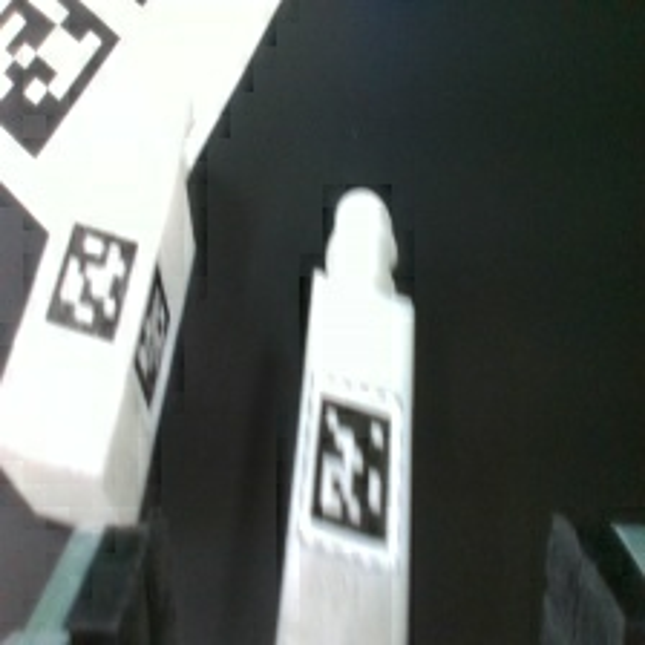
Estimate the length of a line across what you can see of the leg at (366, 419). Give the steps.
True span ≈ 3.0 cm
Edge pixels: (302, 418), (411, 420)
Span in pixels = √((411 - 302)² + (420 - 418)²) = 109 px
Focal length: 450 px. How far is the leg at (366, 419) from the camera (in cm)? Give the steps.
Distance = focal length · true span / span in pixels = 450 · 3.0 / 109 = 12.4 cm
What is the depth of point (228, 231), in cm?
17.3
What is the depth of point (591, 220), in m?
0.192
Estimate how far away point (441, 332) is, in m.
0.168
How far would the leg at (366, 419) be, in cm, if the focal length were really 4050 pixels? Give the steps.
Distance = focal length · true span / span in pixels = 4050 · 3.0 / 109 = 111.5 cm
